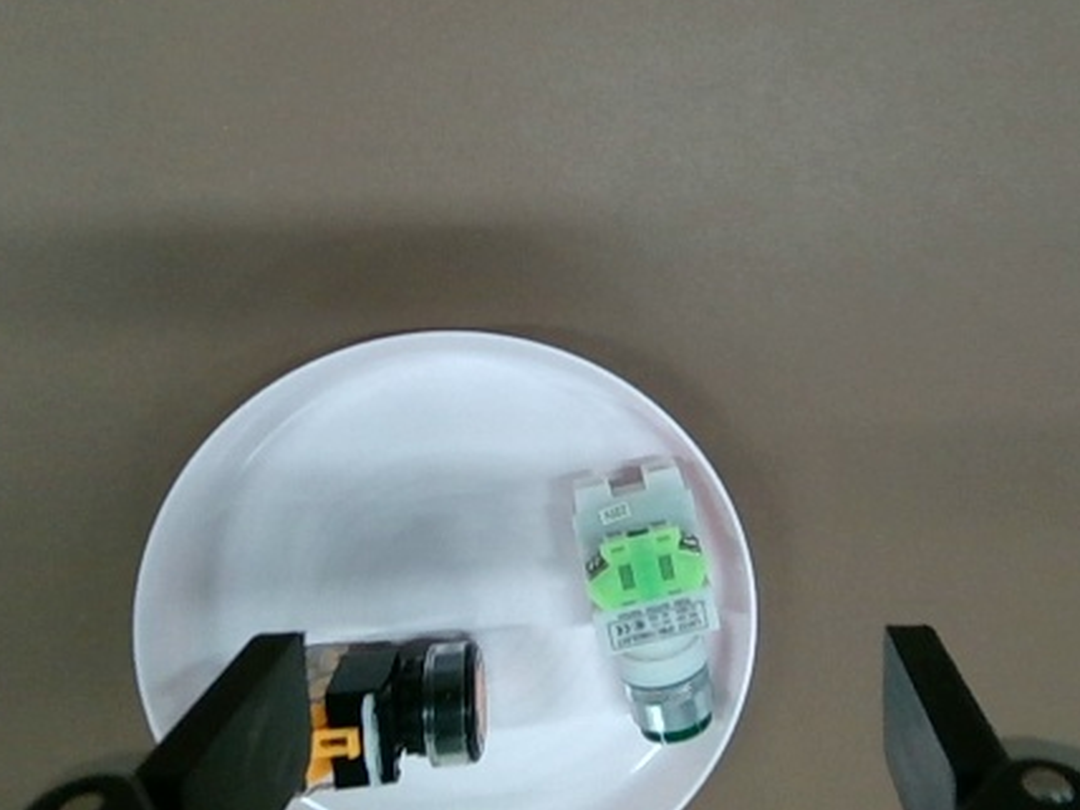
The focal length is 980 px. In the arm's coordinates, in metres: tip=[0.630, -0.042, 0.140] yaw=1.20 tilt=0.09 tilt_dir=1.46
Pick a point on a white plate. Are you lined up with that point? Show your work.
White plate: at (382, 495)
Spot straight below the gripper: (579, 443)
Offset right in the image ≈ -0.062 m
Offset up in the image ≈ -0.014 m
Image right, in the arm's axes = (cos(yaw), sin(yaw)) = (cos(1.20), sin(1.20)) = (0.362, 0.932)
Image up, in the arm's axes = (-sin(yaw), cos(yaw)) = (-0.932, 0.362)
Move = offset right × image right + offset up × image up = -0.062 × (0.362, 0.932) + (-0.014) × (-0.932, 0.362) = (-0.009, -0.063) m
New position = tip + move = (0.630, -0.042) + (-0.009, -0.063) = (0.621, -0.105) m
Distance to move = √((-0.009)² + (-0.063)²) = 0.064 m
Lined up (within 0.02 m)? 0.064 ≥ 0.02, so no
